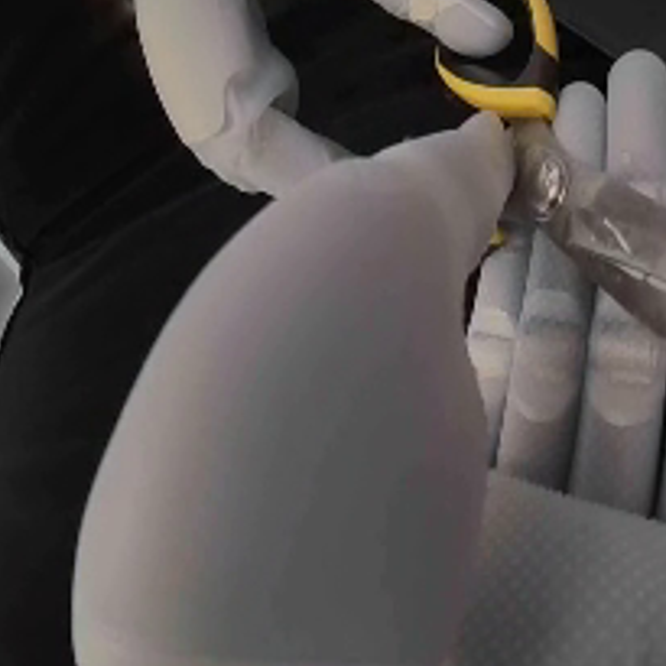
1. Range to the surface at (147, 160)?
125.8 centimeters
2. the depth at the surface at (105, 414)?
86.5 centimeters
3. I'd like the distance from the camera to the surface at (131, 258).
110.9 centimeters
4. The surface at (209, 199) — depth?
105.5 centimeters
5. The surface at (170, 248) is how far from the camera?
103.6 centimeters
